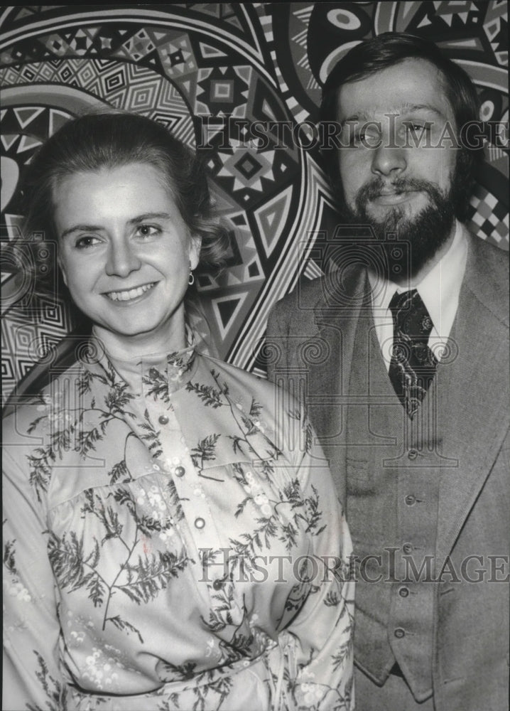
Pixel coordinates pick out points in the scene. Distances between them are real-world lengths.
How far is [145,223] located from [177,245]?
2.4 inches

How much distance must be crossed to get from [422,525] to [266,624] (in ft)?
0.96

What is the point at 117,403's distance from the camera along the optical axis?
3.72 ft

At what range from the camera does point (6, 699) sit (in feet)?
3.57

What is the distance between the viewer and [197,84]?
125 centimetres

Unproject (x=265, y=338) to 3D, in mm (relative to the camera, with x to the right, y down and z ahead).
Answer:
(18, -29, 1239)

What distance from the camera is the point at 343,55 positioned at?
1.24 metres

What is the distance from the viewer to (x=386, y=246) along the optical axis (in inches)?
47.3

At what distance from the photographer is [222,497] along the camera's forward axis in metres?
1.11

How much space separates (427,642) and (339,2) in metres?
1.09

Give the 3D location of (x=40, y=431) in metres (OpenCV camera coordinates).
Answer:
(-0.34, 0.12, 1.15)

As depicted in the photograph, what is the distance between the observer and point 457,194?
1215 millimetres

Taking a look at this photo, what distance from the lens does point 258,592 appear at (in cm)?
110

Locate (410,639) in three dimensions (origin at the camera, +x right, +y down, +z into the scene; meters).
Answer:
(0.25, 0.45, 1.14)

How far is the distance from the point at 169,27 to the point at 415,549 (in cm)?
99

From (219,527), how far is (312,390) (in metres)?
0.28

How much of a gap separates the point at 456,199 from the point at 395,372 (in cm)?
31

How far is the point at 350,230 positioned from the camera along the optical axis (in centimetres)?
122
